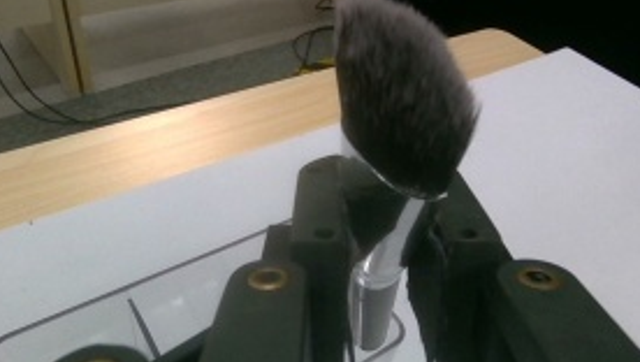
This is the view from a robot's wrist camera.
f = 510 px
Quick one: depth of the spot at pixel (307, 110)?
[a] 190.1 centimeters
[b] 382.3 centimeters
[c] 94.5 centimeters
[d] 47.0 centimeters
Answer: [d]
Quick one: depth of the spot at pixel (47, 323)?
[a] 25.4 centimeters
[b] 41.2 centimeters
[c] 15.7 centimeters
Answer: [c]
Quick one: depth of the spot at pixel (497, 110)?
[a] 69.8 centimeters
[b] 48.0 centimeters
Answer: [b]
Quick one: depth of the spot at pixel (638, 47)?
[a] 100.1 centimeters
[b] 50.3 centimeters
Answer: [a]
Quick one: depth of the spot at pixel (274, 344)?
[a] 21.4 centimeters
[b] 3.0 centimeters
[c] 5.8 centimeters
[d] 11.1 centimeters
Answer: [c]
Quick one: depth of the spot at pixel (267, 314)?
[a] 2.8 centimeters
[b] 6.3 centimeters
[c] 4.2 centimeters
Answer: [b]
